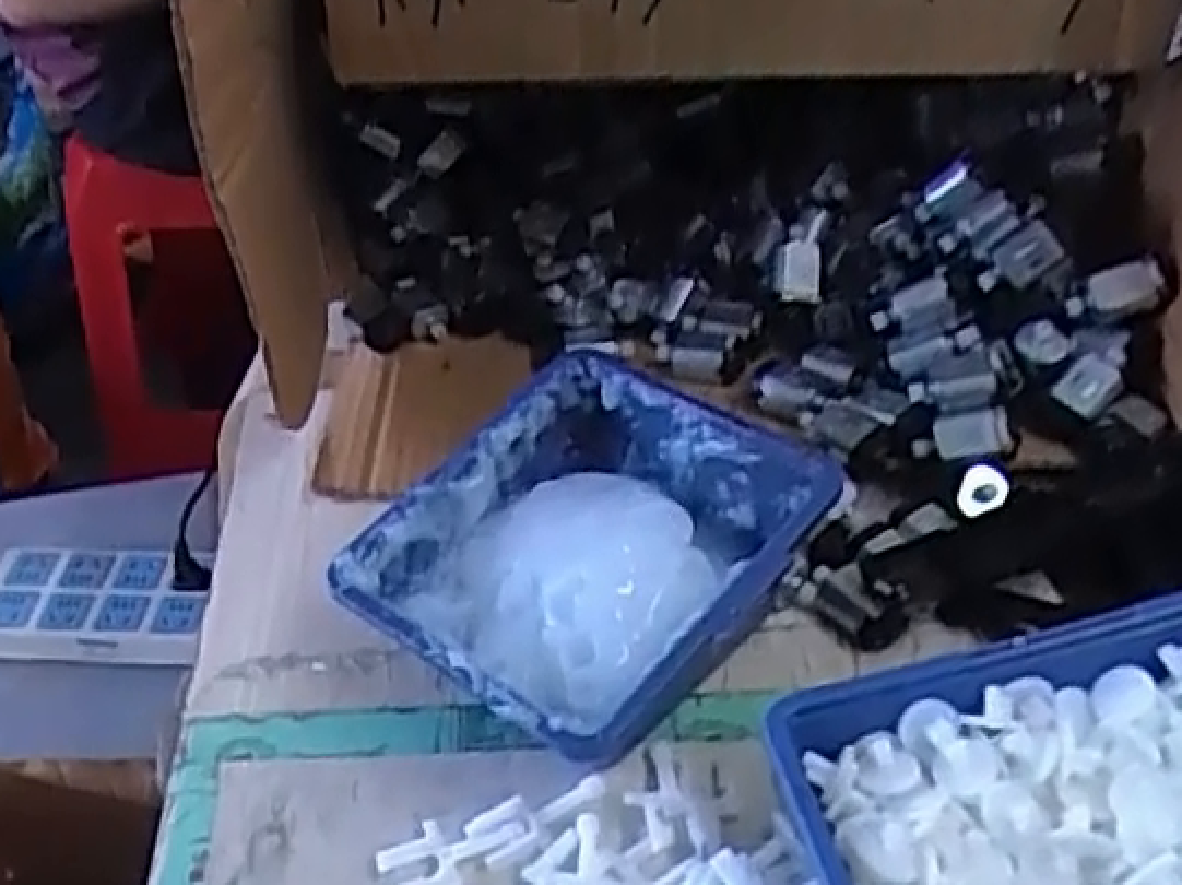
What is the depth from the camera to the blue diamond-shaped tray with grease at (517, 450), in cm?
41.8
